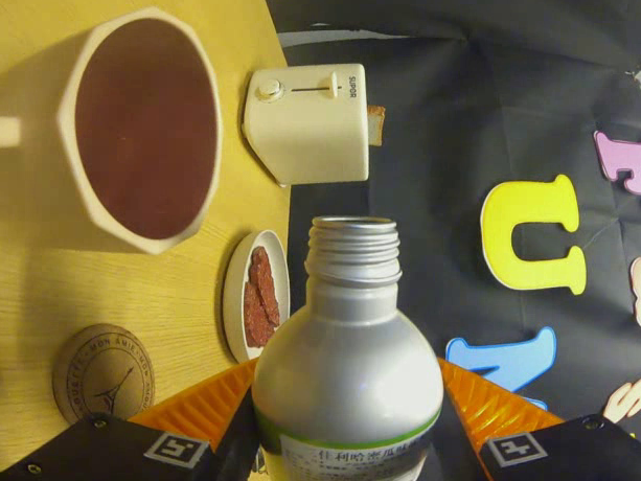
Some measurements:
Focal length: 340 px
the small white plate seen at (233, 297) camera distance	32 centimeters
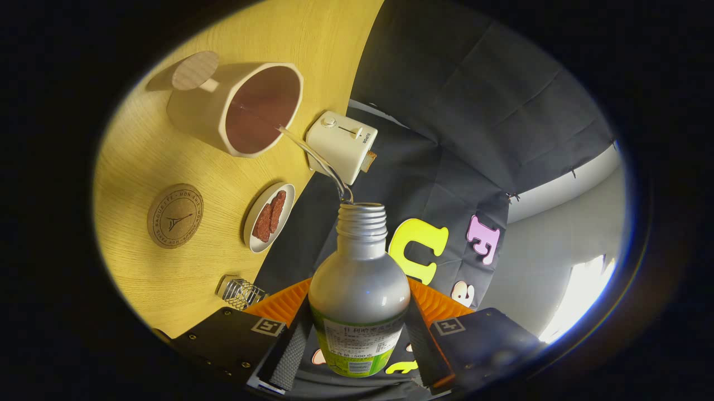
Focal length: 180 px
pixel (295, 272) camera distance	64 centimeters
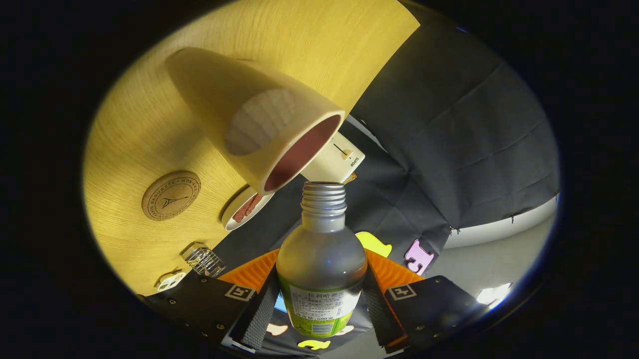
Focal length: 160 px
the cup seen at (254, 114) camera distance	6 centimeters
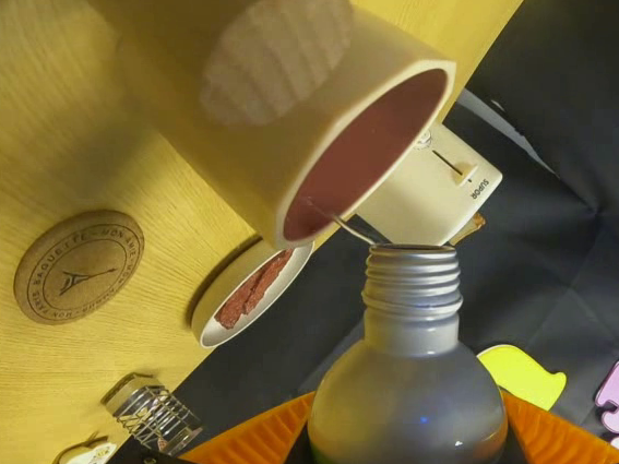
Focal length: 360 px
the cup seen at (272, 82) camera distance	7 centimeters
